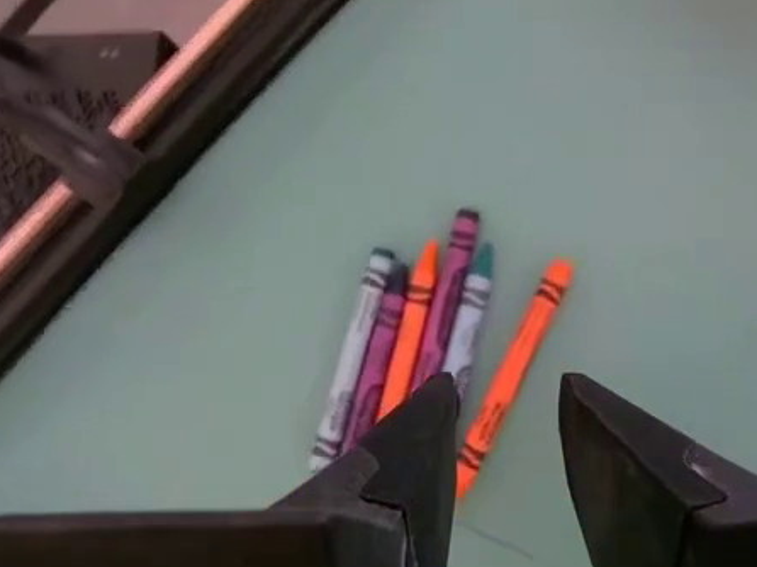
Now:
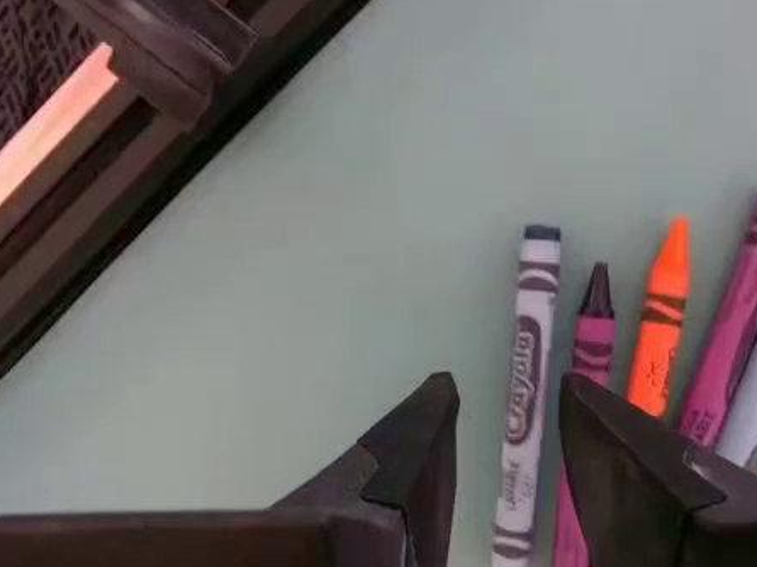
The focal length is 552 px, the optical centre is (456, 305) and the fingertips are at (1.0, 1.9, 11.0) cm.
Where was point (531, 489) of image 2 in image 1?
[339, 410]
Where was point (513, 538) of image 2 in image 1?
[328, 443]
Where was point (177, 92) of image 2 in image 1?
[102, 194]
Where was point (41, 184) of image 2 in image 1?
[22, 259]
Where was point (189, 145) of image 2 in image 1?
[120, 224]
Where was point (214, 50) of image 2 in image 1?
[122, 168]
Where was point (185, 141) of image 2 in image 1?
[112, 224]
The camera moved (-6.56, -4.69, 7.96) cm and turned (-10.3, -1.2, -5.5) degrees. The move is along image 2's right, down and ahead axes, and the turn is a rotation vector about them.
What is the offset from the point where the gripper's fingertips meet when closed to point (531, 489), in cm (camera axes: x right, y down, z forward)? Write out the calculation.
In image 1: (339, 410)
Lens distortion: small
Without the rotation = (339, 410) rotated by (10.3, 1.2, 5.5) degrees = (348, 299)
Disparity in y = 299 - 489 = -190 px
Pixels from centre = 299 - 305 = -6 px
Depth = (focal length * move down - pixels from centre * move ahead) / disparity = (552 * (-4.69) - (-6) * 7.96) / (-190) = (-2588.88 - (-47.76)) / (-190) = -2541.12 / (-190) = 13.4 cm
Right of the camera = (x - centre x) * depth / focal length = (531 - 456) * 13.4 / 552 = 1.8 cm
Down from the camera = (y - centre y) * depth / focal length = (489 - 305) * 13.4 / 552 = 4.5 cm
Offset = (right, down, depth) - fingertips = (1.8, 4.5, 13.4) - (1.0, 1.9, 11.0) = (0.8, 2.6, 2.4) cm
If I closed now, would that point be between the fingertips? no
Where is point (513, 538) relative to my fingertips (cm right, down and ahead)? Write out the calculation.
In image 1: (328, 443)
Lens distortion: small
Without the rotation = (328, 443) rotated by (10.3, 1.2, 5.5) degrees = (336, 329)
Disparity in y = 329 - 538 = -209 px
Pixels from centre = 329 - 305 = 24 px
Depth = (focal length * move down - pixels from centre * move ahead) / disparity = (552 * (-4.69) - 24 * 7.96) / (-209) = (-2588.88 - 191.04) / (-209) = -2779.92 / (-209) = 13.3 cm
Right of the camera = (x - centre x) * depth / focal length = (513 - 456) * 13.3 / 552 = 1.4 cm
Down from the camera = (y - centre y) * depth / focal length = (538 - 305) * 13.3 / 552 = 5.6 cm
Offset = (right, down, depth) - fingertips = (1.4, 5.6, 13.3) - (1.0, 1.9, 11.0) = (0.4, 3.7, 2.3) cm
If I closed now, would that point be between the fingertips? no
